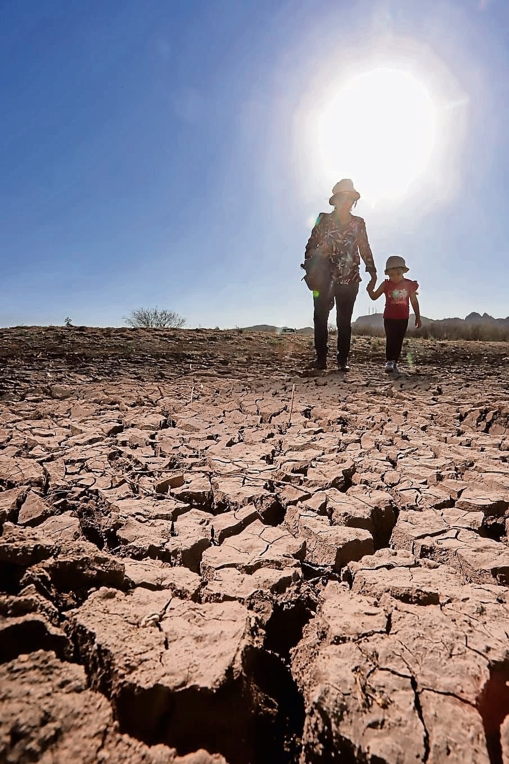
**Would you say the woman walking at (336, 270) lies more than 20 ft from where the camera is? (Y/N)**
N

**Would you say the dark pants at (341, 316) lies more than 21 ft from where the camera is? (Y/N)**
N

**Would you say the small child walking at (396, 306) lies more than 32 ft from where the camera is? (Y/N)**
N

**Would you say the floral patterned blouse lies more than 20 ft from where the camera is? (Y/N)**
N

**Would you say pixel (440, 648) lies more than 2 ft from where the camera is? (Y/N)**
Y

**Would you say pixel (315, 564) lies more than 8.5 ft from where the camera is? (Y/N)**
N

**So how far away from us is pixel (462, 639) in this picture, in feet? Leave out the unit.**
4.1

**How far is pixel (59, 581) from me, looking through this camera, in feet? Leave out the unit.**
4.4

